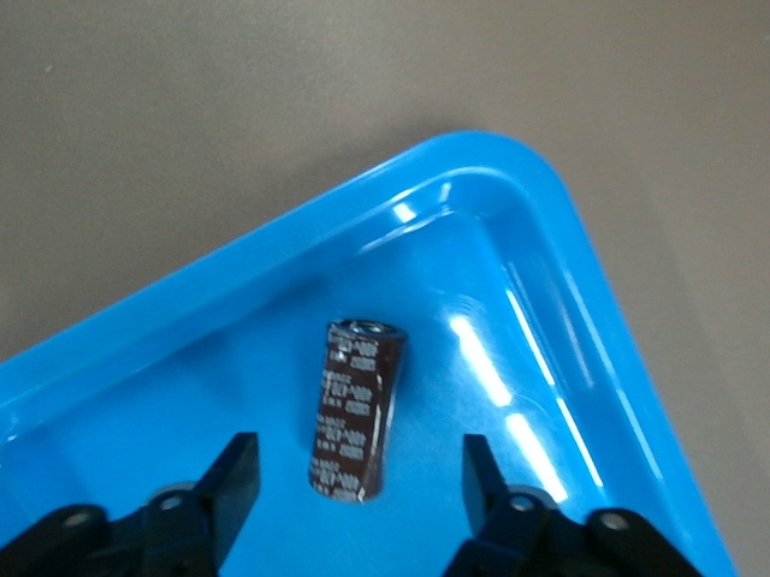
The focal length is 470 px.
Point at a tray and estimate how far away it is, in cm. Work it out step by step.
Location: (242, 257)
Endpoints: (22, 354), (638, 354)
Apparent size = 638 - 22 = 616 px
Actual size: about 20.4 cm
Distance = focal length * actual size / apparent size = 470 * 20.4 / 616 = 15.6 cm
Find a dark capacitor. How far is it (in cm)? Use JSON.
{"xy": [357, 410], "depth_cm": 15.8}
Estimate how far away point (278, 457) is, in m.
0.190
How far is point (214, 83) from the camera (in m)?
0.172
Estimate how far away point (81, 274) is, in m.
0.178
